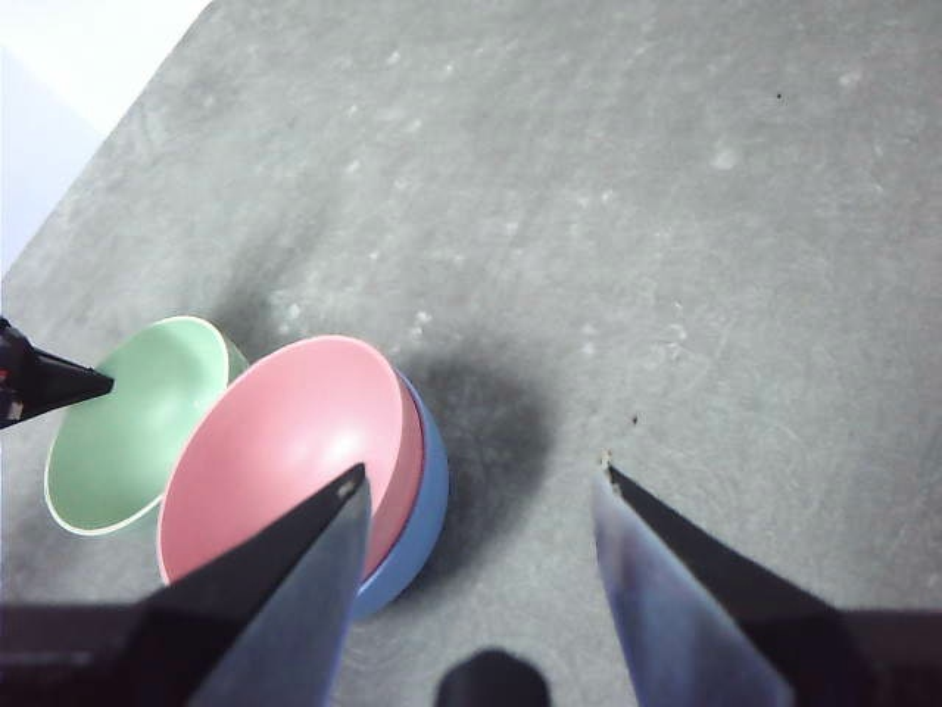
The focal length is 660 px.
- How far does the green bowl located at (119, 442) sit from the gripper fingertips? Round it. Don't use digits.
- forty-two centimetres
